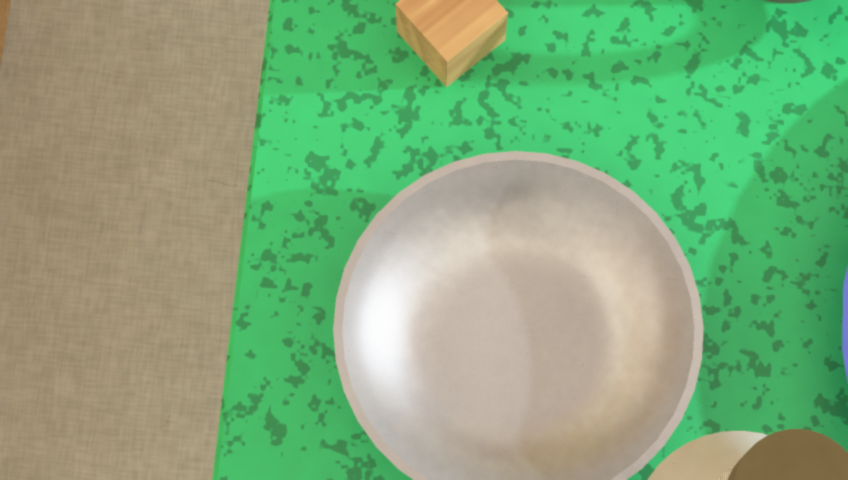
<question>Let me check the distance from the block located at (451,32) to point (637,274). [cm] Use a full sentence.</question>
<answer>From the block located at (451,32) to point (637,274) it is 10.5 cm.</answer>
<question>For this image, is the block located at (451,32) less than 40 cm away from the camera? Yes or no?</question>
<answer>no</answer>
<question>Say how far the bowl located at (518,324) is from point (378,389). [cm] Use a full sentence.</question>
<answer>The 3D distance between the bowl located at (518,324) and point (378,389) comes to 5.4 cm.</answer>
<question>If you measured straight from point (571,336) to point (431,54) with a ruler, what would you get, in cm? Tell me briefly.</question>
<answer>The Euclidean distance from point (571,336) to point (431,54) measures 10.9 cm.</answer>
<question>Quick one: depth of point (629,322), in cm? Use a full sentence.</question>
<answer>The estimated depth of point (629,322) from the camera is 72.8 cm.</answer>
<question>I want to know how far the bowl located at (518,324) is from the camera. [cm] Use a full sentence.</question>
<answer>The picture puts the bowl located at (518,324) at a depth of 73.0 cm.</answer>
